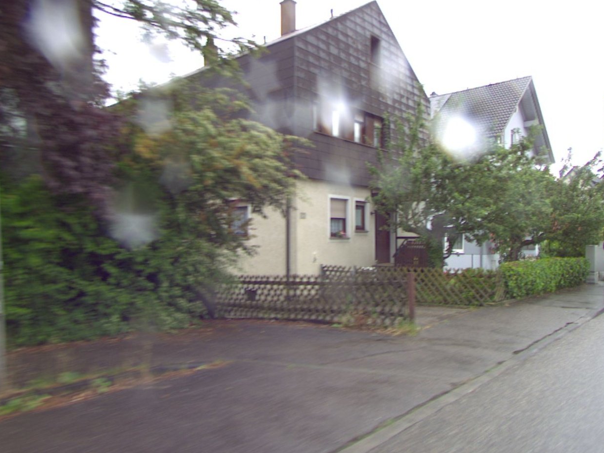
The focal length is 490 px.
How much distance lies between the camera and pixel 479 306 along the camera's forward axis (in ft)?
37.1

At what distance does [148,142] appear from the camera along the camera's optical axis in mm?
7041

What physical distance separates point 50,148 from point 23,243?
135 centimetres

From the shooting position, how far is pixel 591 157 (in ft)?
60.9

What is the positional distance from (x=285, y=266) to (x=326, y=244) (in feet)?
5.14

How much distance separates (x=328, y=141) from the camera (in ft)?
47.6

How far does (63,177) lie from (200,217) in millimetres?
2975

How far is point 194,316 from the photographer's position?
8870 mm

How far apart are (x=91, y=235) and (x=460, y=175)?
982cm

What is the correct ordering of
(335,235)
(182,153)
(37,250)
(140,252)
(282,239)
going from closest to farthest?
(37,250)
(140,252)
(182,153)
(282,239)
(335,235)

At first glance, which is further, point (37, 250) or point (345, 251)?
point (345, 251)

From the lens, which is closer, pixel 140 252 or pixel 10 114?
pixel 10 114

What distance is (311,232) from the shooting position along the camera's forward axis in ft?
46.2

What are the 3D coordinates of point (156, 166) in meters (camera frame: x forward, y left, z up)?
(7.14, 2.19, 0.87)

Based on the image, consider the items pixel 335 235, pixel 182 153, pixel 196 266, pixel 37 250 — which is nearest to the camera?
pixel 37 250

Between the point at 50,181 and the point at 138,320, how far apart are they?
252 cm

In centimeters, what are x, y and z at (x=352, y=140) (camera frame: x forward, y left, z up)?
(1555, -156, 258)

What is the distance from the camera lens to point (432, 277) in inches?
554

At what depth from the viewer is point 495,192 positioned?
46.7 feet

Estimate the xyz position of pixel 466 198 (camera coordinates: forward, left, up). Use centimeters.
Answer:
(1321, -427, 69)

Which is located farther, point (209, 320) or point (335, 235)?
point (335, 235)

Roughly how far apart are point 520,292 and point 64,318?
1039 cm

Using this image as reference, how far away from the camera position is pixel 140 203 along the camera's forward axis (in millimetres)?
6823
